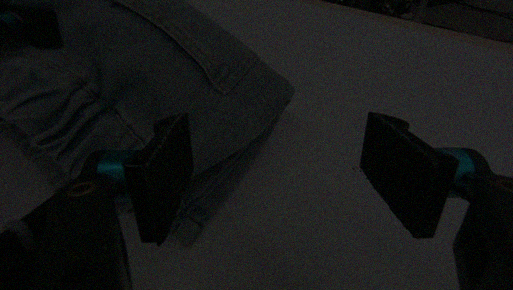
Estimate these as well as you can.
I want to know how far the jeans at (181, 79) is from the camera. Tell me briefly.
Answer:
About 0.199 meters from the camera.
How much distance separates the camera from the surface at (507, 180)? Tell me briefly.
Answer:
About 0.072 meters.
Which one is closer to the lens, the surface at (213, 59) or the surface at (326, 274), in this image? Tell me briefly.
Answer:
The surface at (326, 274) is closest.
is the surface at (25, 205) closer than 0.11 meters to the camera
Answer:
no
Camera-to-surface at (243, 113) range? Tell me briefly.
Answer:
0.200 meters or so.
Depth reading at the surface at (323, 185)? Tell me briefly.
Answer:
0.208 meters from the camera.
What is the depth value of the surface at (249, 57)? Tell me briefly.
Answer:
About 0.206 meters from the camera.
